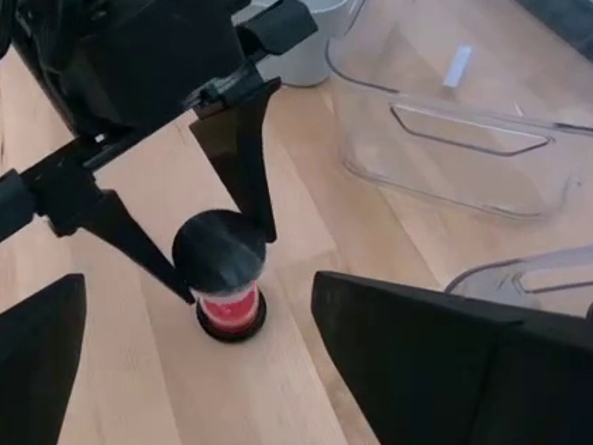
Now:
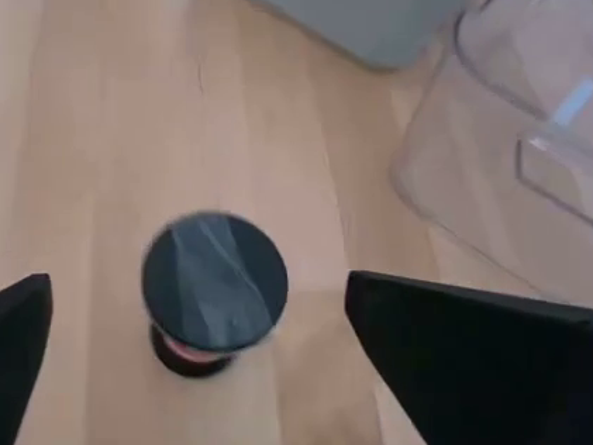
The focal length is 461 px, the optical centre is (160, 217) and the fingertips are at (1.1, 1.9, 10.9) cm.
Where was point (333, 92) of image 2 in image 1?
[281, 112]
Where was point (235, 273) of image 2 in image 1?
[231, 244]
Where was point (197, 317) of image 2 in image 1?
[214, 274]
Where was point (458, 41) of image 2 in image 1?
[330, 60]
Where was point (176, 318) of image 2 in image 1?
[201, 278]
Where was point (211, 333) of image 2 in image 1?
[227, 280]
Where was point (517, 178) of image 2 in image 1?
[409, 133]
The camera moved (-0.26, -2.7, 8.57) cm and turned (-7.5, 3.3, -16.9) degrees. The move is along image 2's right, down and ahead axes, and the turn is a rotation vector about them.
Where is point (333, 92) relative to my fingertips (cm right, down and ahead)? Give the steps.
Same point in image 1: (281, 112)
Lens distortion: small
With the camera's turn undone = (281, 112) rotated by (7.5, -3.3, 16.9) degrees = (291, 87)
Shift in x = 291 - 333 = -42 px
Pixels from centre = 291 - 160 = 131 px
Depth = (focal length × move right - pixels from centre × move ahead) / shift = (461 × (-0.26) - 131 × 8.57) / (-42) = (-119.86 - 1122.67) / (-42) = -1242.53 / (-42) = 29.6 cm
Right of the camera = (x - centre x) × depth / focal length = (333 - 160) × 29.6 / 461 = 11.1 cm
Down from the camera = (y - centre y) × depth / focal length = (92 - 217) × 29.6 / 461 = -8.0 cm
Offset = (right, down, depth) - fingertips = (11.1, -8.0, 29.6) - (1.1, 1.9, 10.9) = (10.0, -9.9, 18.7) cm
Would the fingertips close on that exact spot? no
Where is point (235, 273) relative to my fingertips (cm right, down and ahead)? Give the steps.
Same point in image 1: (231, 244)
Lens distortion: small
With the camera's turn undone = (231, 244) rotated by (7.5, -3.3, 16.9) degrees = (202, 200)
Shift in y = 200 - 273 = -73 px
Pixels from centre = 200 - 217 = -17 px
Depth = (focal length × move down - pixels from centre × move ahead) / shift = (461 × (-2.7) - (-17) × 8.57) / (-73) = (-1244.7 - (-145.69)) / (-73) = -1099.01 / (-73) = 15.1 cm
Right of the camera = (x - centre x) × depth / focal length = (235 - 160) × 15.1 / 461 = 2.5 cm
Down from the camera = (y - centre y) × depth / focal length = (273 - 217) × 15.1 / 461 = 1.8 cm
Offset = (right, down, depth) - fingertips = (2.5, 1.8, 15.1) - (1.1, 1.9, 10.9) = (1.4, -0.1, 4.2) cm
Would the fingertips close on that exact spot? no
